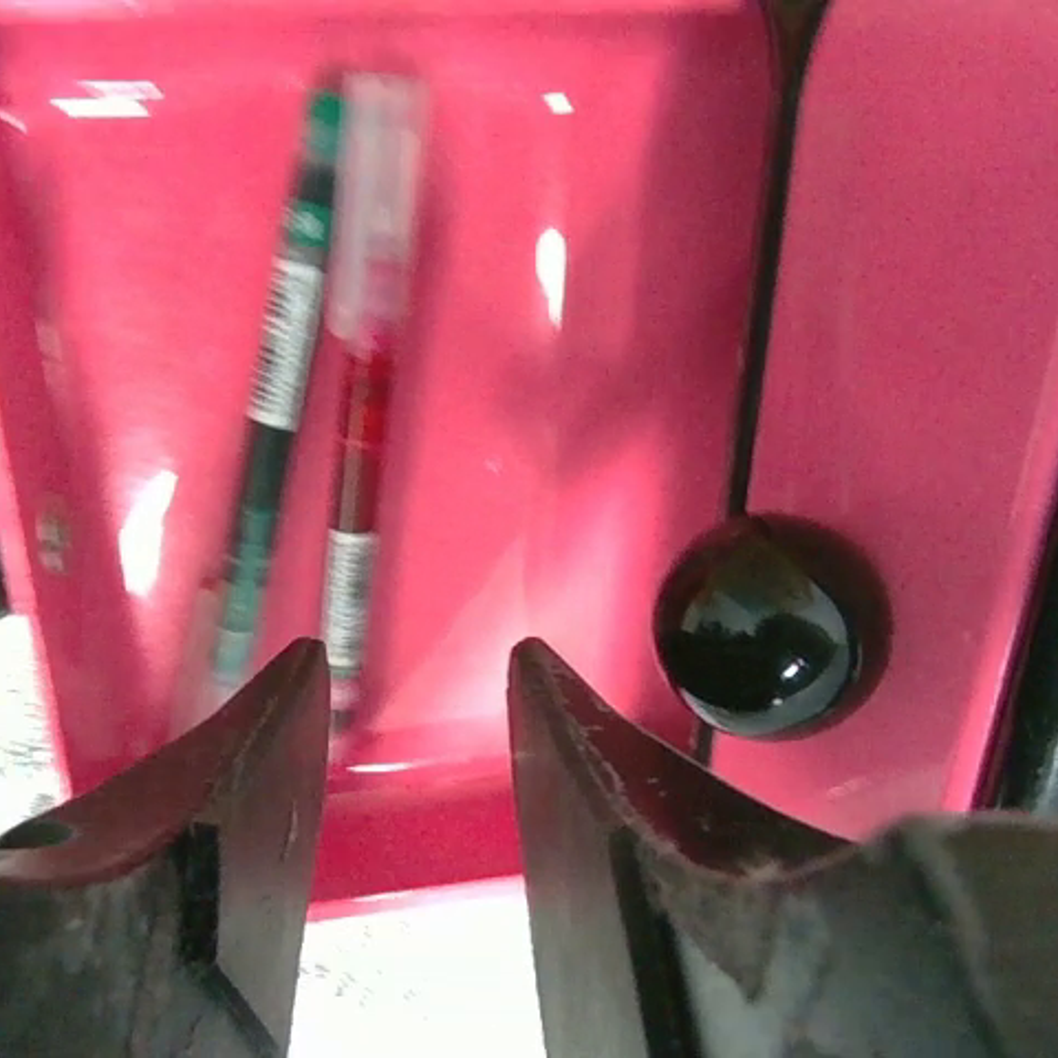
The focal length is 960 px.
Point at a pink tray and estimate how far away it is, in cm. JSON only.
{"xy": [979, 100], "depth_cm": 10.4}
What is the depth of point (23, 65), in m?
0.15
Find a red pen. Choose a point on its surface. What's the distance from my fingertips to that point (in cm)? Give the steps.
Where the fingertips would meet: at (416, 657), depth ≈ 14.9 cm
Red pen: at (375, 186), depth ≈ 16.7 cm
Ahead = object depth - fingertip depth = 16.7 - 14.9 = 1.8 cm
Right of the fingertips ≈ -0.7 cm
Down from the fingertips ≈ -8.0 cm
Total distance = sqrt(ahead^2 + right^2 + down^2) = sqrt(1.8^2 + (-0.7)^2 + (-8.0)^2) = 8.2 cm
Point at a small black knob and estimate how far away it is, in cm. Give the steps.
Location: (752, 629)
Edges: (684, 553), (819, 722)
Apparent size = sqrt((819 - 684)^2 + (722 - 553)^2) = 216 px
Actual size ≈ 2.8 cm
Depth = focal length * actual size / apparent size = 960 * 2.8 / 216 = 12.4 cm
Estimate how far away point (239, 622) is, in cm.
19.3
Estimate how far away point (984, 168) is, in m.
0.10
